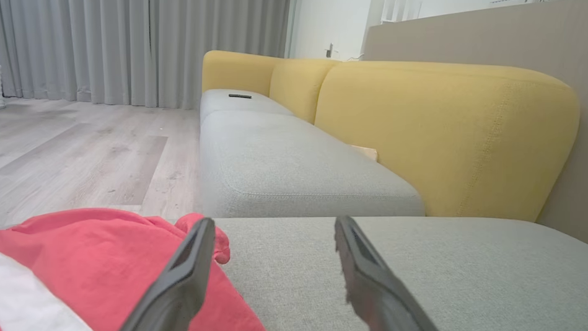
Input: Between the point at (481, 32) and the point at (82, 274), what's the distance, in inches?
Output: Approximately 53.9 in.
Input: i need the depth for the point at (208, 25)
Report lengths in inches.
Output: Approximately 134.4 in.
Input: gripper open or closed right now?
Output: Open, nothing between the fingers
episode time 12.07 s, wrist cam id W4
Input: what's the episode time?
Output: 12.07 s
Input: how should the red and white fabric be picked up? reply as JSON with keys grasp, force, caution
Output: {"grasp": "pinch a raised fold", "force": "light but firm enough not to slip", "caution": "lift slowly so it doesn't snag or drag"}
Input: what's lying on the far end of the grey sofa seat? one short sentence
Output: A slim dark object that looks like a remote is lying on the far end of the seat.
